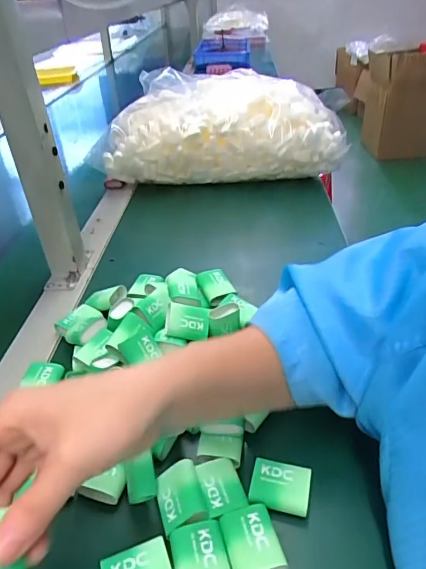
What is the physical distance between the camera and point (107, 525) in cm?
31.1

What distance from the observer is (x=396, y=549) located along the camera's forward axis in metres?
0.262

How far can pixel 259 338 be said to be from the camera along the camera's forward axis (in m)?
0.310

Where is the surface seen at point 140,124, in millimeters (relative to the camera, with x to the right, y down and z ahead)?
(-123, -272, 748)

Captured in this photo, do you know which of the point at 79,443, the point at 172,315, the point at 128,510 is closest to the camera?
the point at 79,443

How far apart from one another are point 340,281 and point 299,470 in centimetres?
14.4

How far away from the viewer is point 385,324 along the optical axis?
29.3cm

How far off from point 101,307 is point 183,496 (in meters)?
0.247

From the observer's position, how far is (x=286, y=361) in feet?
1.002

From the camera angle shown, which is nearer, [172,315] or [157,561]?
[157,561]

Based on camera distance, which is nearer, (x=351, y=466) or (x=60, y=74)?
(x=351, y=466)

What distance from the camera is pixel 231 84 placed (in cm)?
73.3

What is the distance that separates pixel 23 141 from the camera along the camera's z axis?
1.511 feet

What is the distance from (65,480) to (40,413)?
0.037 meters

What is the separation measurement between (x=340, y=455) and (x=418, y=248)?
16.5 cm

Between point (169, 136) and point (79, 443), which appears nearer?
point (79, 443)

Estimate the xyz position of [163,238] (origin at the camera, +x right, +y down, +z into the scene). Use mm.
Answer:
(-82, -77, 732)

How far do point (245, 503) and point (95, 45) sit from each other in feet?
7.572

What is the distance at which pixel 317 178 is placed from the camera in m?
0.795

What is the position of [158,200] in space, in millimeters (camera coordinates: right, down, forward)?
(-98, -149, 784)

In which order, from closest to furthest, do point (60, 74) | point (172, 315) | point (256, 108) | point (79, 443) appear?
point (79, 443) → point (172, 315) → point (256, 108) → point (60, 74)

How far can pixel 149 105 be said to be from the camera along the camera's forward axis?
774 mm

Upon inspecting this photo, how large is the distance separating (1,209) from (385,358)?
1.226 meters
